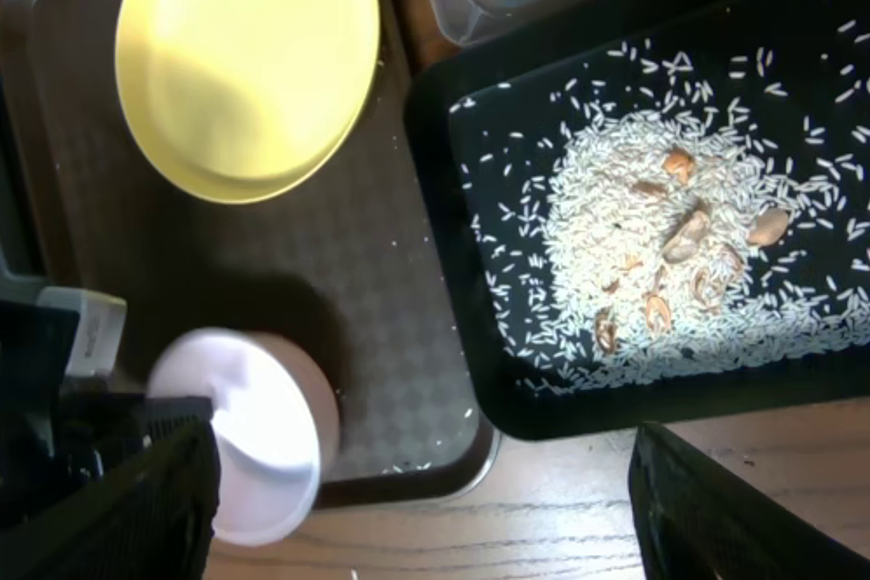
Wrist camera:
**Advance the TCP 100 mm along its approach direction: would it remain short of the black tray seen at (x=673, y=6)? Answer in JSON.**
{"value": true}

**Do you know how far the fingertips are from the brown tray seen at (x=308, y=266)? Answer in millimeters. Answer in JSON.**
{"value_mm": 260}

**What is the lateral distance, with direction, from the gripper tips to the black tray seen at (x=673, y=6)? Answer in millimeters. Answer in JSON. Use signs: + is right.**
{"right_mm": 118}

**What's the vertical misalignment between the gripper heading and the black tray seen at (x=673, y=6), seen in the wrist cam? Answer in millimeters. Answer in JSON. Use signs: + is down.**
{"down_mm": -71}

